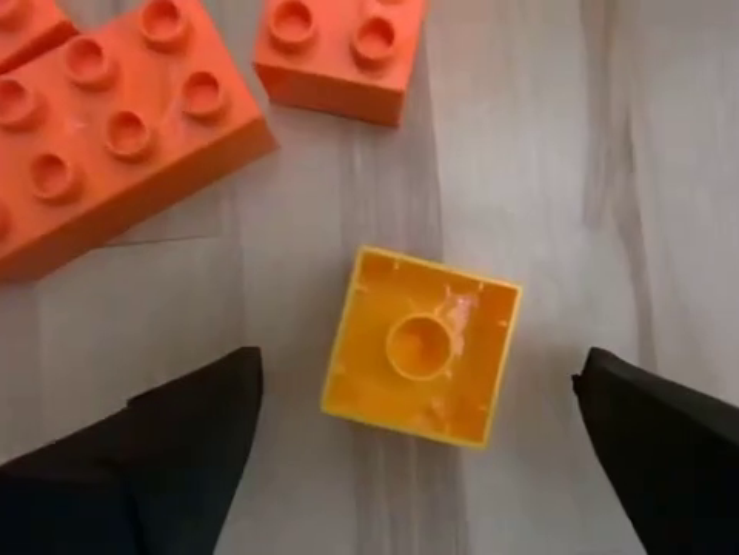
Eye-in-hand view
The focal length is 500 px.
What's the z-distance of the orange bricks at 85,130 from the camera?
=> Approximately 9.6 cm
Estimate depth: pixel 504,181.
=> Approximately 11.6 cm
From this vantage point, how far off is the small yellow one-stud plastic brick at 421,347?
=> Approximately 9.4 cm
